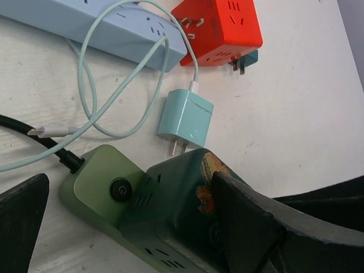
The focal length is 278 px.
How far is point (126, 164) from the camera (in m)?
0.18
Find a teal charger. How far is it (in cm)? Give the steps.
Pixel: (185, 119)
Endpoints: (179, 144), (193, 93)
Size in pixels = sqrt((193 - 179)**2 + (144 - 93)**2) = 53 px
Real size ~ 4.8 cm
Depth = focal length * real size / size in pixels = 278 * 4.8 / 53 = 25.2 cm
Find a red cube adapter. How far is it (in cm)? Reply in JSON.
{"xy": [219, 23], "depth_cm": 23.7}
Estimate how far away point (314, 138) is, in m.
0.41
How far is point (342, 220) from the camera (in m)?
0.15
